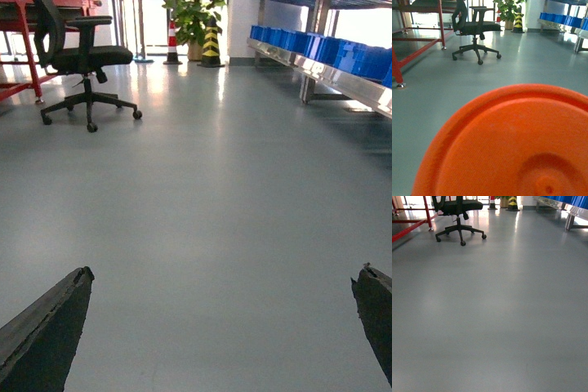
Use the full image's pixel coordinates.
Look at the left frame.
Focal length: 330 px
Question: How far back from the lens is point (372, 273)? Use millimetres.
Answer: around 92 millimetres

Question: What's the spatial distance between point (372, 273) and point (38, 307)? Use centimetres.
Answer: around 9 centimetres

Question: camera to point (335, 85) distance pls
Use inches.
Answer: around 72 inches

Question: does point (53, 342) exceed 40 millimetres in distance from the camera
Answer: yes

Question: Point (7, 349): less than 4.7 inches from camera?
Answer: yes

